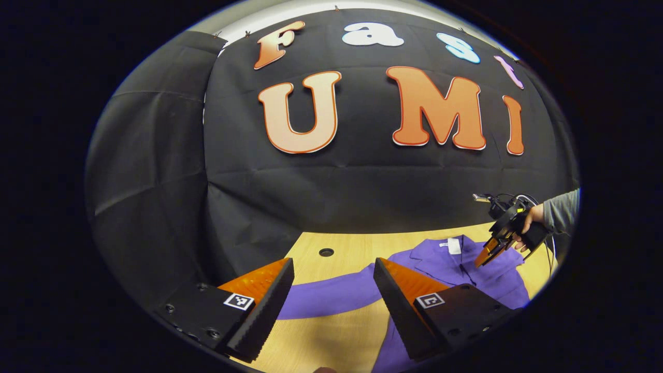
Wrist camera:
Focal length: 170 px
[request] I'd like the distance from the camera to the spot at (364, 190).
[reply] 60.8 cm.
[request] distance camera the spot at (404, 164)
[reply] 52.9 cm.
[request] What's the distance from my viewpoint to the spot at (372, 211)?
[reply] 64.4 cm.
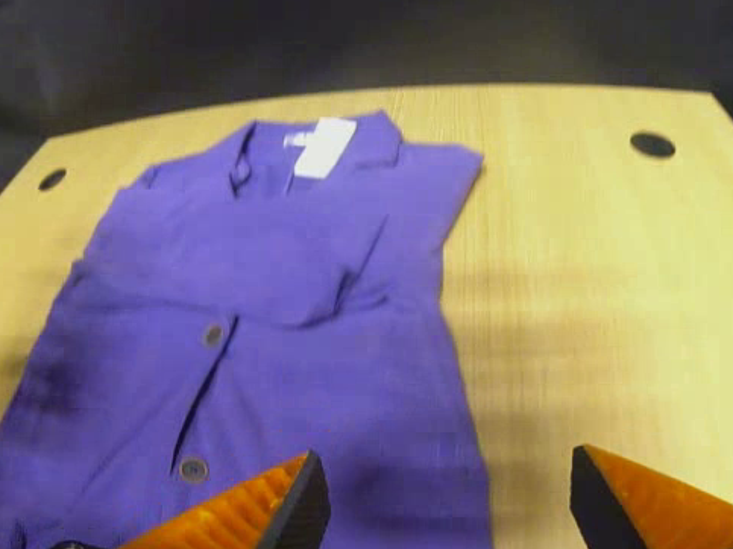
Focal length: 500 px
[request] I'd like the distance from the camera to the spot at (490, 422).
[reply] 29.9 cm.
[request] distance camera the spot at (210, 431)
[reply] 31.7 cm.
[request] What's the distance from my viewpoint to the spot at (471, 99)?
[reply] 57.3 cm.
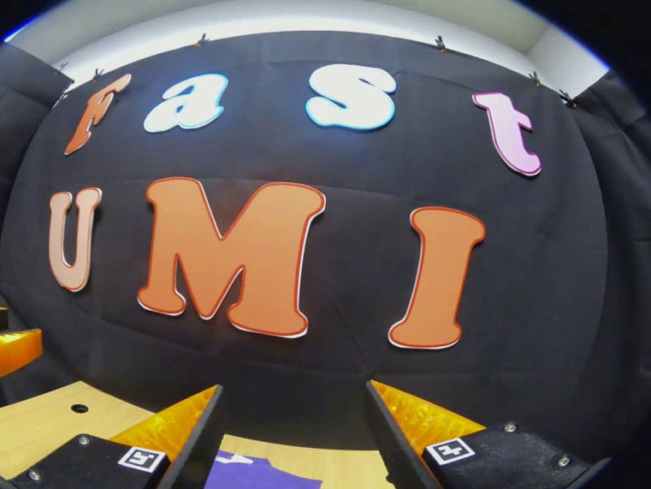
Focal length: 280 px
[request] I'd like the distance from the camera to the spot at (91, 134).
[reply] 34.0 cm.
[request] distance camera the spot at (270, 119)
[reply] 32.8 cm.
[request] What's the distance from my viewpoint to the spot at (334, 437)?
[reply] 36.0 cm.
